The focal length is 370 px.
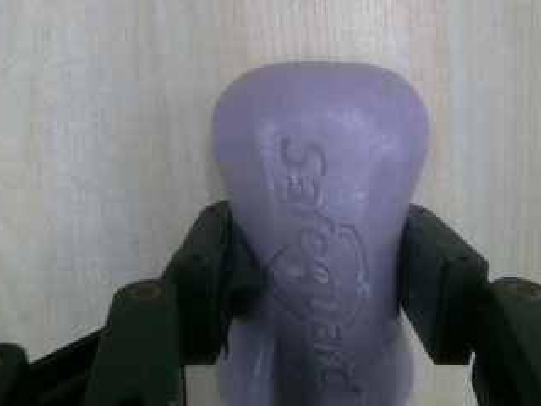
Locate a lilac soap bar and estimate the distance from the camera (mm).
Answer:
[320, 170], 69 mm

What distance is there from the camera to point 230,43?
106mm

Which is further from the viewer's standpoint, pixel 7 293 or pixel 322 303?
pixel 7 293

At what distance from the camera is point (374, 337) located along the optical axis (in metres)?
0.075

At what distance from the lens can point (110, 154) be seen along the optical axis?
11.1cm

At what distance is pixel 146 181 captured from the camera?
11.2 cm

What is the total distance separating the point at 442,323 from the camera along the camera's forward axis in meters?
0.068

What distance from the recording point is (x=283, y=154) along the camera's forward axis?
0.069 metres

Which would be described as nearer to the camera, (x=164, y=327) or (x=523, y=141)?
(x=164, y=327)

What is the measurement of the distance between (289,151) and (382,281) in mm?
34

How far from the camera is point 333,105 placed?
68 mm

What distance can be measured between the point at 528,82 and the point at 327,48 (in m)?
0.062

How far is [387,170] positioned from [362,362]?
0.039 meters

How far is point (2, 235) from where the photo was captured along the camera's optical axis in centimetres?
11.4

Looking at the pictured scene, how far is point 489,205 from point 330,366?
0.253ft

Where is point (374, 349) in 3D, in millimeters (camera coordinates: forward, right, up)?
(75, 21, -30)

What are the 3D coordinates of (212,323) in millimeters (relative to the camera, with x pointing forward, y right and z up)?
(70, -11, -23)
